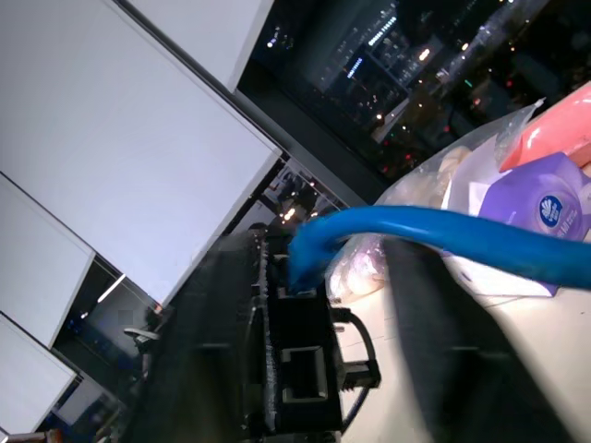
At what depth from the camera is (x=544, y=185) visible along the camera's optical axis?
0.312 meters

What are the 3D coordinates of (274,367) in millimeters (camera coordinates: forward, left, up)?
(99, 4, -40)

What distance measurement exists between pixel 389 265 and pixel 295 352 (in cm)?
3.9

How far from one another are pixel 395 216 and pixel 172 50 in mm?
1185

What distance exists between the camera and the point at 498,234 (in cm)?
6.3

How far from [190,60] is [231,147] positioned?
0.923 ft

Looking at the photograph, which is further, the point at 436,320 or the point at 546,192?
the point at 546,192

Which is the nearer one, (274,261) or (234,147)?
(274,261)

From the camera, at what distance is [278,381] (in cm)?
9.9

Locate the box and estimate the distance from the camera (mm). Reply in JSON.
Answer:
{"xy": [519, 205], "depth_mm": 308}

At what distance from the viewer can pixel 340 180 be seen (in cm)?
105.9

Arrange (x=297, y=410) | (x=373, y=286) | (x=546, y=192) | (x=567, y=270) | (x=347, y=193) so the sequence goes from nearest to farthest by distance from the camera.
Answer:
1. (x=567, y=270)
2. (x=297, y=410)
3. (x=546, y=192)
4. (x=373, y=286)
5. (x=347, y=193)

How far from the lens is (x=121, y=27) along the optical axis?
1089 mm

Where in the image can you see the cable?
(434, 230)

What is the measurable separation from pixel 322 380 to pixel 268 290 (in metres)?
0.029

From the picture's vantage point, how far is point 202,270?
0.247ft

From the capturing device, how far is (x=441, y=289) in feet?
0.231

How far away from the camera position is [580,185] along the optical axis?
0.319m

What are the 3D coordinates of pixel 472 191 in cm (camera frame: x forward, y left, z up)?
(35.6, -17.9, 2.9)
